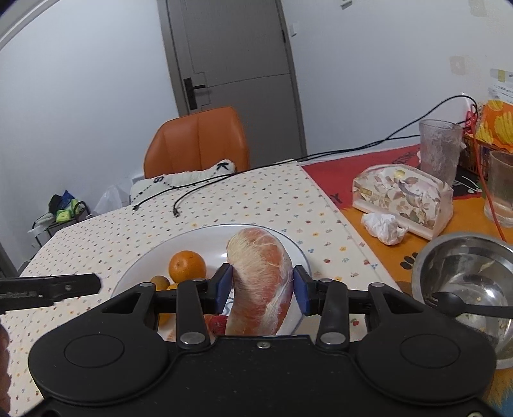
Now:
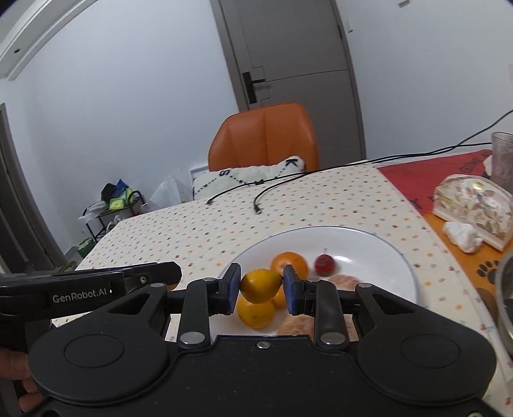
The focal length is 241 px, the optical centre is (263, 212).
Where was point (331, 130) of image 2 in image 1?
[271, 134]
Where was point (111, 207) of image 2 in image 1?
[58, 219]
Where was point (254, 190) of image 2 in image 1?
[177, 194]
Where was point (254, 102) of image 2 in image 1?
[194, 108]
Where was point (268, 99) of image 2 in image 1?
[208, 104]
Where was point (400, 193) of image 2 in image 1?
[320, 189]
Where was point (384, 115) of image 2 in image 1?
[324, 117]
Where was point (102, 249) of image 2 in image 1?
[40, 259]
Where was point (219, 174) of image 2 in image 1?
[153, 181]
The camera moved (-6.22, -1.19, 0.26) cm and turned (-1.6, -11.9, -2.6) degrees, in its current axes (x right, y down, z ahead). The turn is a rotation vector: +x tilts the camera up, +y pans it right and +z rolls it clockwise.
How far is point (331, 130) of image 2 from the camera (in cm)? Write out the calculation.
Match in image 1: (271, 134)
Lens distortion: too large to triangulate
Depth by eye ≈ 166.6 cm
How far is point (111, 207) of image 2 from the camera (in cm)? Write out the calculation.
Match in image 1: (58, 219)
Lens distortion: too large to triangulate
Depth by eye ≈ 167.9 cm
